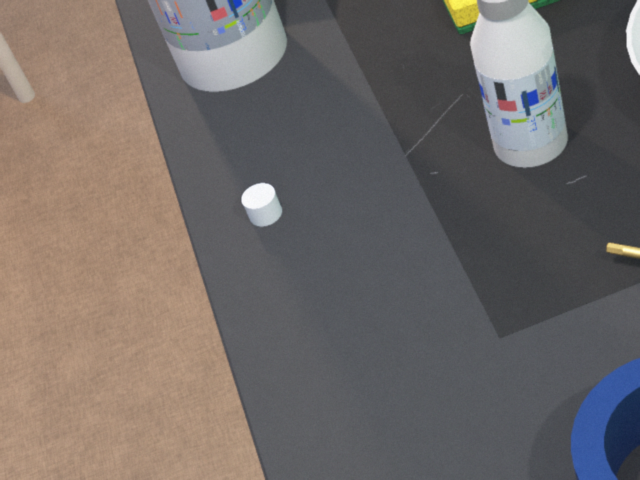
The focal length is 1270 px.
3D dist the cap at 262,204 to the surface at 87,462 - 79.3 centimetres
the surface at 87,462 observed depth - 153.4 centimetres
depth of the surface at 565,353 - 71.6 centimetres
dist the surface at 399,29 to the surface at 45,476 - 83.1 centimetres
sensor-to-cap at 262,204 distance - 83.8 centimetres
